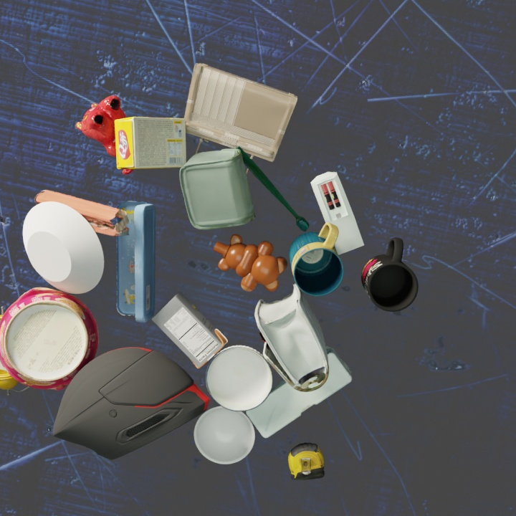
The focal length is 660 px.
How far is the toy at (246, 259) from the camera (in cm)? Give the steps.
Opposite edges: (217, 264), (288, 264)
Actual span across the view: about 12.5 cm
Span in pixels = 288 - 217 = 71 px
Distance = focal length * actual span / span in pixels = 660 * 12.5 / 71 = 116.2 cm
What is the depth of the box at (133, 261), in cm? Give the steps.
Opposite edges: (136, 201), (136, 321)
Actual span across the view: about 21.1 cm
Span in pixels = 321 - 201 = 120 px
Distance = focal length * actual span / span in pixels = 660 * 21.1 / 120 = 116.1 cm
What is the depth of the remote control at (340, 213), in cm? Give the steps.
Opposite edges: (322, 173), (352, 250)
Actual span across the view: about 14.3 cm
Span in pixels = sqrt((352 - 322)^2 + (250 - 173)^2) = 83 px
Distance = focal length * actual span / span in pixels = 660 * 14.3 / 83 = 113.7 cm
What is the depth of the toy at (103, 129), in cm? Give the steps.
Opposite edges: (118, 96), (86, 136)
Actual span across the view: about 8.9 cm
Span in pixels = sqrt((118 - 86)^2 + (136 - 96)^2) = 51 px
Distance = focal length * actual span / span in pixels = 660 * 8.9 / 51 = 115.2 cm
